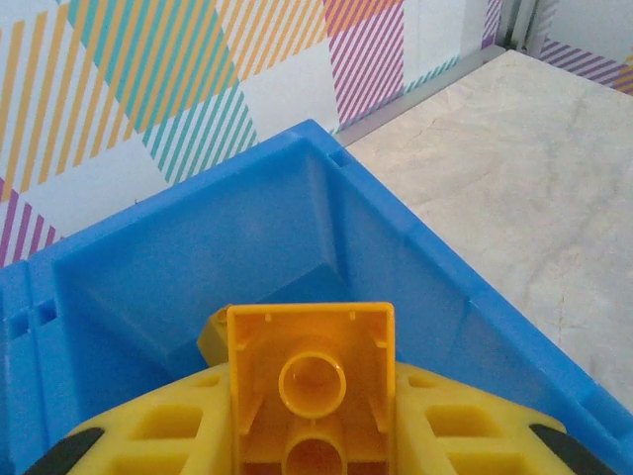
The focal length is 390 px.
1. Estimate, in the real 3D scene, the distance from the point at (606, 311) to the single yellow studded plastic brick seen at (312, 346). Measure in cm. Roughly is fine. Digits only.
24
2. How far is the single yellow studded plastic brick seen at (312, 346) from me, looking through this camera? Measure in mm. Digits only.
73
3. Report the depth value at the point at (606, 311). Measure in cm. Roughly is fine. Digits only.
23
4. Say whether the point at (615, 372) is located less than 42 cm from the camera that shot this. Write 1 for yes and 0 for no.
1
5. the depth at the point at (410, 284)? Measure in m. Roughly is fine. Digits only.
0.18
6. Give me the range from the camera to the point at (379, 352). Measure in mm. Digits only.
76
